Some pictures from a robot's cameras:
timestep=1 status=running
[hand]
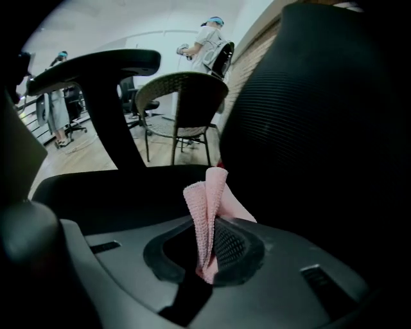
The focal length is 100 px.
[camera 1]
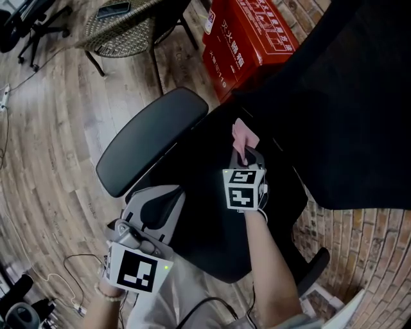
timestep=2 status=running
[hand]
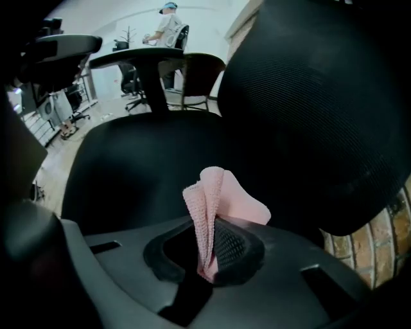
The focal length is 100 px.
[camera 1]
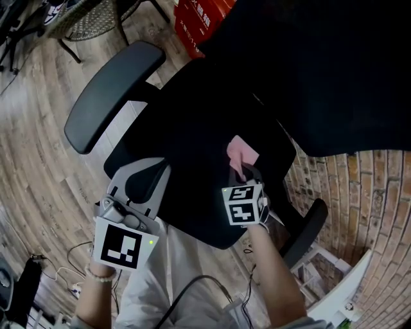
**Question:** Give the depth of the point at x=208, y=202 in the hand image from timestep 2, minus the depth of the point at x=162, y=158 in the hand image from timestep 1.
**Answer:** -88.1 cm

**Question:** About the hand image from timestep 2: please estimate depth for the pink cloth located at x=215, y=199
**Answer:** 10.0 cm

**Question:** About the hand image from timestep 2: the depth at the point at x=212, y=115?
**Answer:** 31.6 cm

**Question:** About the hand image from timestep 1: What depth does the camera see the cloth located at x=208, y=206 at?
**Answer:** 9.6 cm

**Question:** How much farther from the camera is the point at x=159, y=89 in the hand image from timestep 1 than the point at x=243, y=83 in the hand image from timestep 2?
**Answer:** 11.9 cm

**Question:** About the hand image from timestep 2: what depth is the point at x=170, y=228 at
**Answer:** 6.7 cm

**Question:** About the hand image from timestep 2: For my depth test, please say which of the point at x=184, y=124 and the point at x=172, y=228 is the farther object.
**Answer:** the point at x=184, y=124

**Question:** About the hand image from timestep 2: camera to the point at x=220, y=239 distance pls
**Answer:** 8.1 cm

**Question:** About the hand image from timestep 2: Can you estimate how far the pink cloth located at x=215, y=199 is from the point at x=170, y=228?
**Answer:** 5.3 cm

